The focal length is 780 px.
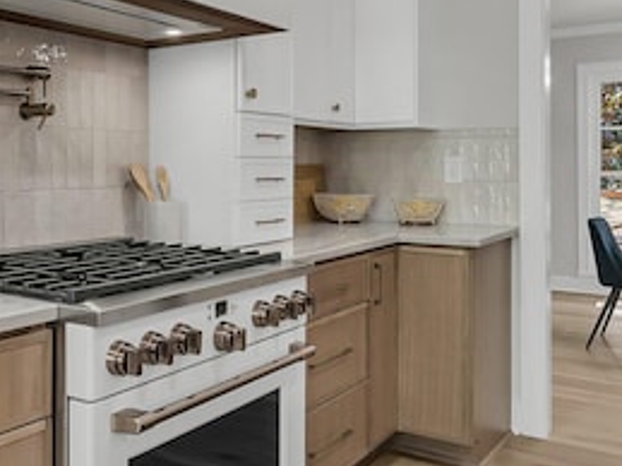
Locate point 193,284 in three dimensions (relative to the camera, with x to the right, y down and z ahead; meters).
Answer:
(-0.29, 0.12, 1.88)

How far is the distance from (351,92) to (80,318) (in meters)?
2.28

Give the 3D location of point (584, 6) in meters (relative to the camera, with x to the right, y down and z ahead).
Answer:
(2.15, -1.85, 6.84)

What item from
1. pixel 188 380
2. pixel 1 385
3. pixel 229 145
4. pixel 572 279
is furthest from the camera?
pixel 572 279

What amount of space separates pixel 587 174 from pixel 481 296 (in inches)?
199

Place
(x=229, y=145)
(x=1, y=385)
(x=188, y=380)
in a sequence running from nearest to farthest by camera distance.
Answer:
(x=1, y=385), (x=188, y=380), (x=229, y=145)

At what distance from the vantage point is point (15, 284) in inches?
63.9

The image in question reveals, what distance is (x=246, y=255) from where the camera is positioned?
89.5 inches

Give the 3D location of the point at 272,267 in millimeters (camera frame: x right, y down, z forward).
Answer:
(-114, 94, 2200)

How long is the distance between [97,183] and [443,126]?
1.84 meters

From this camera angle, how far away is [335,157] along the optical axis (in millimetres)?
4040

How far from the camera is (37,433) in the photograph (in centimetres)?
149

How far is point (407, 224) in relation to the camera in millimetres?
3749

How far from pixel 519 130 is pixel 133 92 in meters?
1.80

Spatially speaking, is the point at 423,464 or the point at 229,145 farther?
the point at 423,464

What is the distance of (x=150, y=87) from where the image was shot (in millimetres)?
2685

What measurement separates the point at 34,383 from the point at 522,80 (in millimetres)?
2741

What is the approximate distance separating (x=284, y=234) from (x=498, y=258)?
1.06 m

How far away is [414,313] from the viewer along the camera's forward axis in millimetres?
3226

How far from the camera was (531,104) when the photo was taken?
3.61m

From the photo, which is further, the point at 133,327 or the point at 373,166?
the point at 373,166

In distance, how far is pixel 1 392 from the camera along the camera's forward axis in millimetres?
1397

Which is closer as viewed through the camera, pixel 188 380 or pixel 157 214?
pixel 188 380
